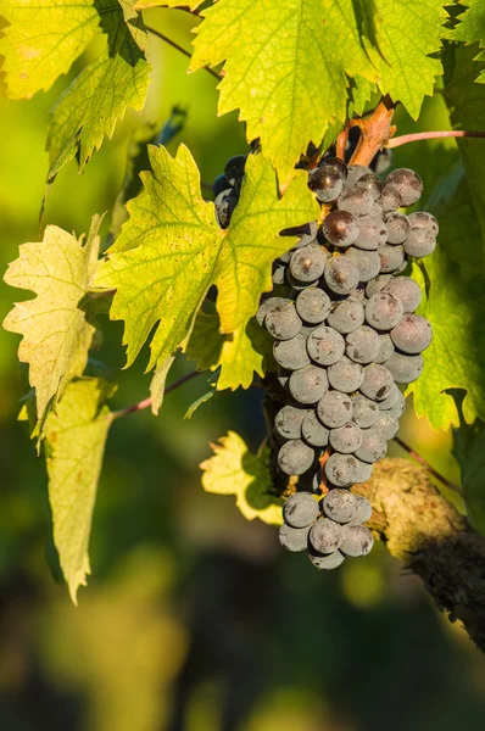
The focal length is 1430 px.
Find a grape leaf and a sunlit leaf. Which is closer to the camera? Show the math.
Grape leaf: at (196, 252), depth ≈ 55.4 cm
Sunlit leaf: at (77, 472), depth ≈ 67.7 cm
Comparison: 55.4 < 67.7
Answer: grape leaf
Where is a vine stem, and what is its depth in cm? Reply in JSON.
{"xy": [149, 400], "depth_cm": 66.7}
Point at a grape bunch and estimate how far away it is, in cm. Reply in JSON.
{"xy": [344, 347], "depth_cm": 54.9}
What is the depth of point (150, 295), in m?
0.553
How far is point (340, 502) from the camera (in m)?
0.550
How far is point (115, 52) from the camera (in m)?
0.581
